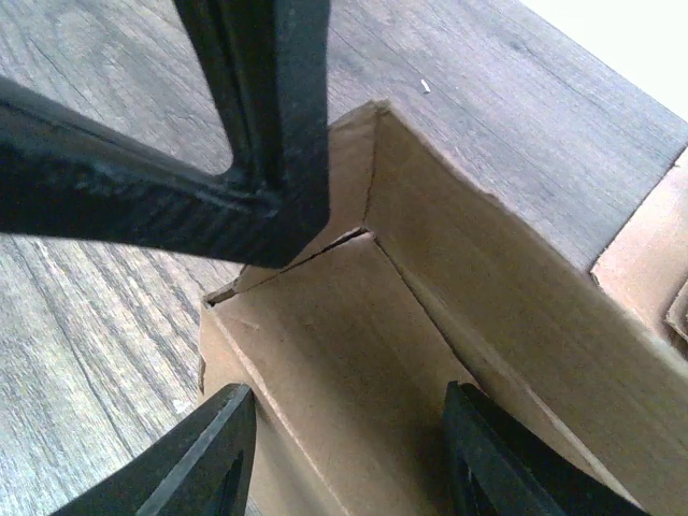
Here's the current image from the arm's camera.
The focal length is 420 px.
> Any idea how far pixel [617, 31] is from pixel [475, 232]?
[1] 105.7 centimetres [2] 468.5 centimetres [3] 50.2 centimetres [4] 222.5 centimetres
[3] 50.2 centimetres
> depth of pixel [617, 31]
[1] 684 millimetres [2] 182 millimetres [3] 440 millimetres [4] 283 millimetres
[3] 440 millimetres
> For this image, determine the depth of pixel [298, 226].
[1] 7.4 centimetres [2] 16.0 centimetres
[1] 7.4 centimetres
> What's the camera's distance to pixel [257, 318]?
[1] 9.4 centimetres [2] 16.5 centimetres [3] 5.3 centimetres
[1] 9.4 centimetres
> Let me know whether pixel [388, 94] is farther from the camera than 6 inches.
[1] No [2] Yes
[2] Yes
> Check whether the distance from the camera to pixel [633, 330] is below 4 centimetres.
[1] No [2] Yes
[1] No
